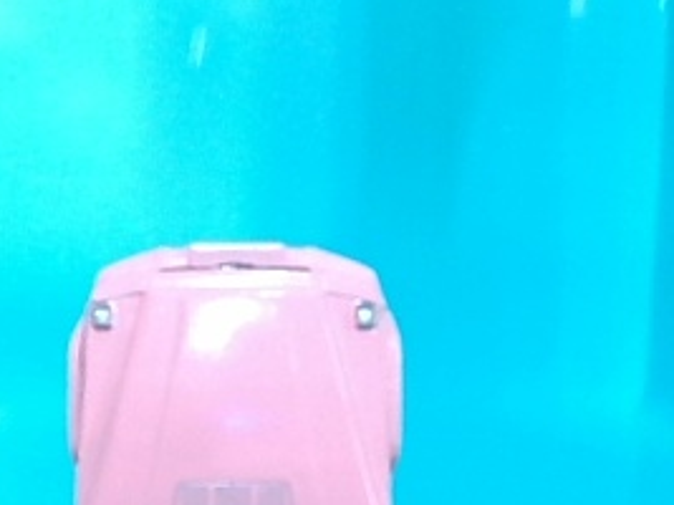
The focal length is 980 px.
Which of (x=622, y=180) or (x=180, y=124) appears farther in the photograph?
(x=622, y=180)

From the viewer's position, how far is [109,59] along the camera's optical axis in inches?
11.12

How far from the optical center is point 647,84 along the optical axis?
31.6 centimetres

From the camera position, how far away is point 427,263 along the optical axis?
0.987 feet

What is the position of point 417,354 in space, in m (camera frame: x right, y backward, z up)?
(0.025, -0.305, -0.032)

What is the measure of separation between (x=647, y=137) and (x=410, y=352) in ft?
0.339

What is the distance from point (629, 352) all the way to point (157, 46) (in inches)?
6.99

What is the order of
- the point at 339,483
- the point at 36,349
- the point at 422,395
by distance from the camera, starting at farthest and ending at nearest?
the point at 422,395 > the point at 36,349 > the point at 339,483

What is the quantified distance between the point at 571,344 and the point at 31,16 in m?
0.193

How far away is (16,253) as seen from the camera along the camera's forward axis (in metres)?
0.281

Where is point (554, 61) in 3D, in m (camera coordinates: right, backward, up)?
(0.067, -0.306, 0.059)

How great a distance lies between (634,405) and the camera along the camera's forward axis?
321 mm

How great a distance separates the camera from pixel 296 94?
11.54 inches

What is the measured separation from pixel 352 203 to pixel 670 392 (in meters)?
0.119

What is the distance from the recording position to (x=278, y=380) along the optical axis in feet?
0.502

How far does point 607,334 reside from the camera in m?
0.317

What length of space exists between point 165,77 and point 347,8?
5.8 cm

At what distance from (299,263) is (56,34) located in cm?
15.3

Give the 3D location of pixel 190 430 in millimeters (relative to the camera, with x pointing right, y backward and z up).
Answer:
(-23, -149, -27)

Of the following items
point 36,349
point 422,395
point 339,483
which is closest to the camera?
point 339,483

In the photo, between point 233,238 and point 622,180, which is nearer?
point 233,238

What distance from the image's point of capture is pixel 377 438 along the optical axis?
153 millimetres

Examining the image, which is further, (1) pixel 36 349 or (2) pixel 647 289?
(2) pixel 647 289
